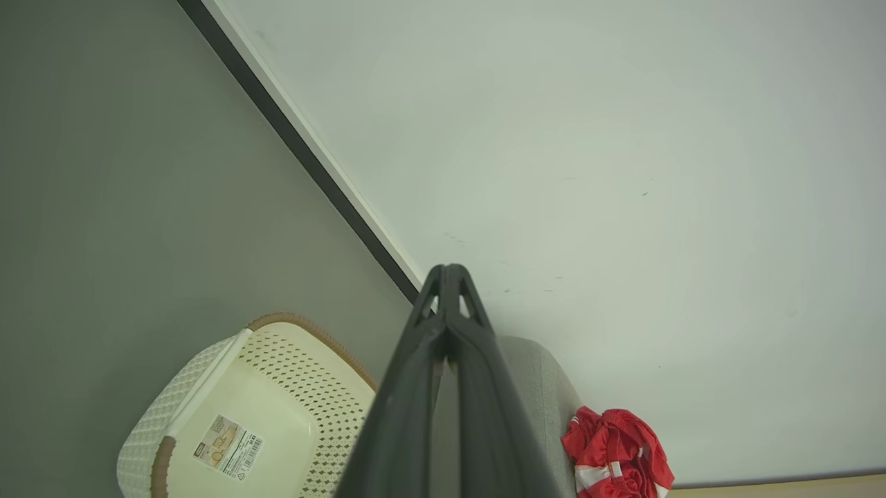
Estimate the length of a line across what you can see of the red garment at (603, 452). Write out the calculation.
Physical size ~ 17.1 cm
Edges: (566, 452), (663, 452)
Apparent size = 663 - 566 = 97 px
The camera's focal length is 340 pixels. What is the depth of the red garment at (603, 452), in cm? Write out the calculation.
Distance = focal length * physical size / apparent size = 340 * 17.1 / 97 = 59.9 cm
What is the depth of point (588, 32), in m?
0.470
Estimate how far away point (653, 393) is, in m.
0.952
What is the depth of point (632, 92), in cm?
50.9
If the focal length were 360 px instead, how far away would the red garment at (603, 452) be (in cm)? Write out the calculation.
Distance = focal length * physical size / apparent size = 360 * 17.1 / 97 = 63.5 cm
